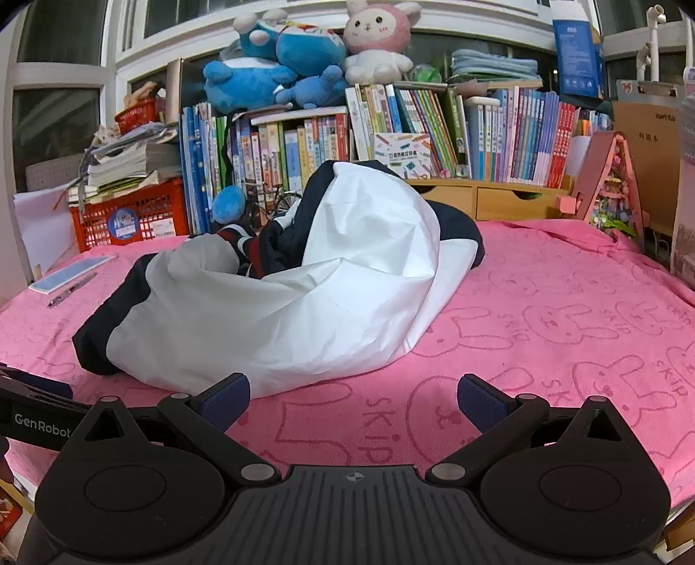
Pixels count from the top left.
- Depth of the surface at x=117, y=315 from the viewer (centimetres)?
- approximately 22.1 cm
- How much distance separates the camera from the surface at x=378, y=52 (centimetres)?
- approximately 55.2 cm
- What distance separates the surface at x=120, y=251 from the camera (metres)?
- approximately 0.567 m
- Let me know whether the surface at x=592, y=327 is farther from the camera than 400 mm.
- no
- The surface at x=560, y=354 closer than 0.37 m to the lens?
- yes
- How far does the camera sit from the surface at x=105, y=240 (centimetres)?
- approximately 61.1 cm
